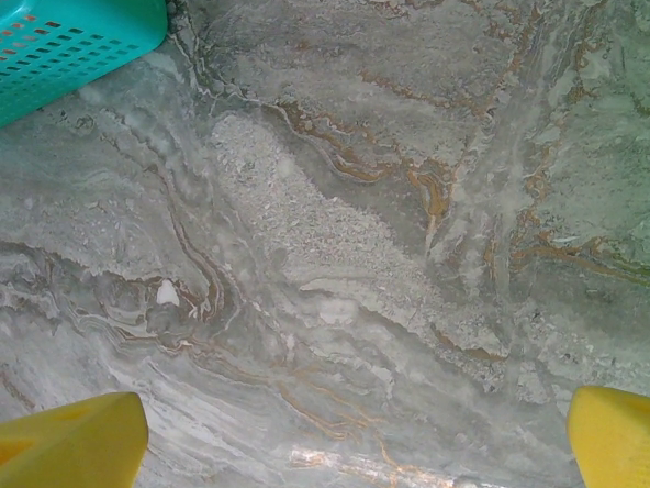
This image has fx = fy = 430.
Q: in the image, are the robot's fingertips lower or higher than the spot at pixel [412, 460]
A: higher
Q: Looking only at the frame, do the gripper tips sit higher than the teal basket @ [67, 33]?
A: no
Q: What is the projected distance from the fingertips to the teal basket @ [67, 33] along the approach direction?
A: 20.8 centimeters
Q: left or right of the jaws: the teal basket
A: left
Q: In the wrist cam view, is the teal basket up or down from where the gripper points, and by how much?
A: up 7.9 centimeters
